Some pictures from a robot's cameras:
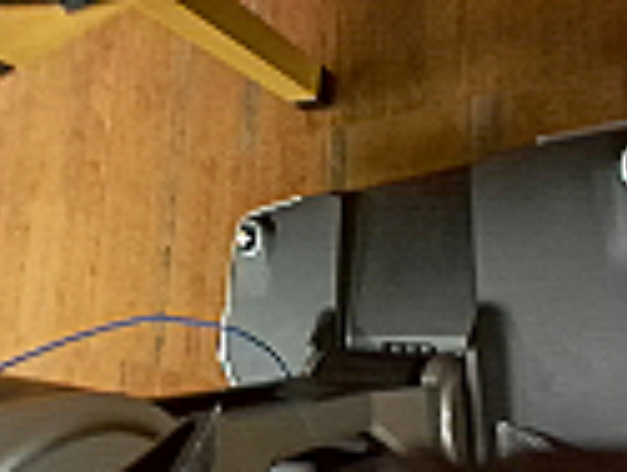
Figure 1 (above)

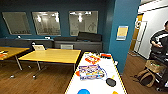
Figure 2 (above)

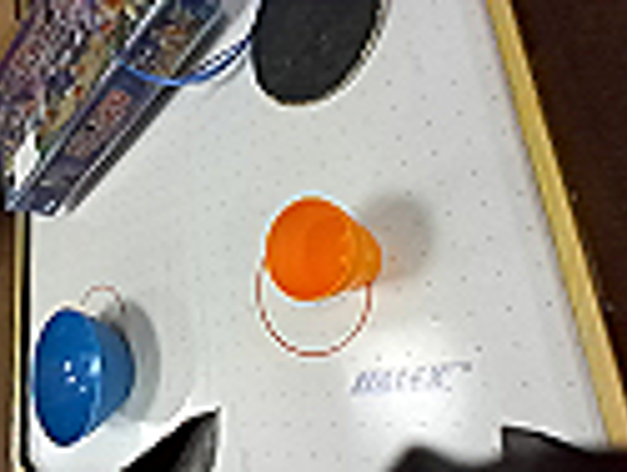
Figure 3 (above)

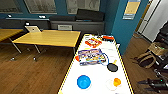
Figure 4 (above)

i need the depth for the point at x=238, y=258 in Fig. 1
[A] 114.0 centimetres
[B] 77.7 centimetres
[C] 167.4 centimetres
B
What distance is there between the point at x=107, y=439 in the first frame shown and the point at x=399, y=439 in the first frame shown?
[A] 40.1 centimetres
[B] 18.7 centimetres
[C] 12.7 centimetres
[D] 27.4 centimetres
D
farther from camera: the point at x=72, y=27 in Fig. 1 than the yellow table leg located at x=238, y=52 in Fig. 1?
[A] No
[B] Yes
A
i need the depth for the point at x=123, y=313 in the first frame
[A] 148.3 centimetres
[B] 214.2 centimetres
A
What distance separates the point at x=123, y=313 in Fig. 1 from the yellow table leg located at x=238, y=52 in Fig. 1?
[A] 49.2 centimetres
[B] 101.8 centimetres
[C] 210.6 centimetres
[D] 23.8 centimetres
B
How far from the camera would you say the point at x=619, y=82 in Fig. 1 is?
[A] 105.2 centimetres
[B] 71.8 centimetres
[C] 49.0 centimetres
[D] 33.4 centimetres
B
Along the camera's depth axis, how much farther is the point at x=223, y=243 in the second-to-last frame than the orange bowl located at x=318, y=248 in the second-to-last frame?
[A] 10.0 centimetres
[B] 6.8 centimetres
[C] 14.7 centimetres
A
